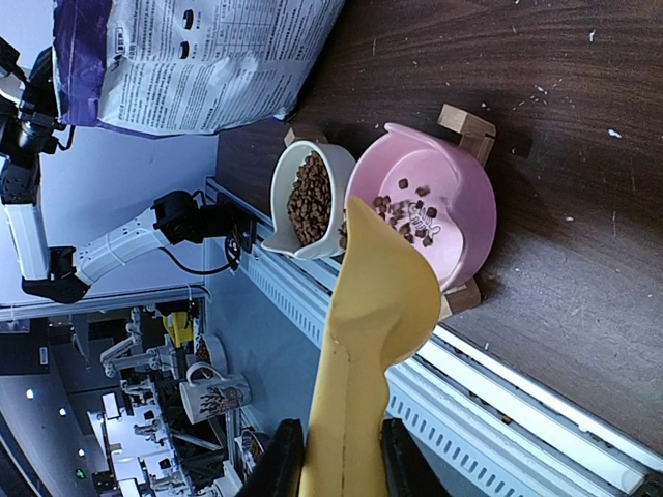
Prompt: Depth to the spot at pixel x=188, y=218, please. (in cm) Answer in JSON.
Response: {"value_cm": 56.4}

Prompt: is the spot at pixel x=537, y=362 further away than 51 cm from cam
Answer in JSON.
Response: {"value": false}

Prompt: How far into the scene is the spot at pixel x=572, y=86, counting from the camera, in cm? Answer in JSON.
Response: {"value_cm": 18.1}

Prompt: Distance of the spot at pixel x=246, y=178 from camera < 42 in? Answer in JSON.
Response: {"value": true}

